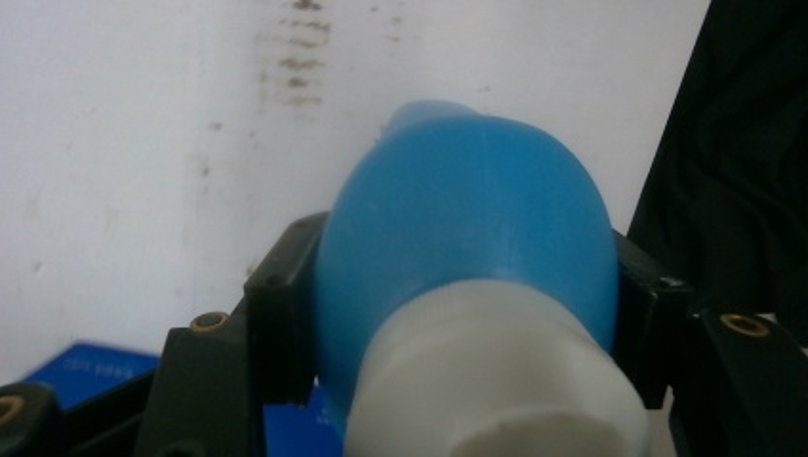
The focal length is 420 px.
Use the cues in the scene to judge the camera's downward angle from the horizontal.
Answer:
73°
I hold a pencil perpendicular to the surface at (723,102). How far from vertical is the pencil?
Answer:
27°
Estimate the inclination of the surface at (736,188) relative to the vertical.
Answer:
66°
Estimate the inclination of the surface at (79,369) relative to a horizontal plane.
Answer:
88°
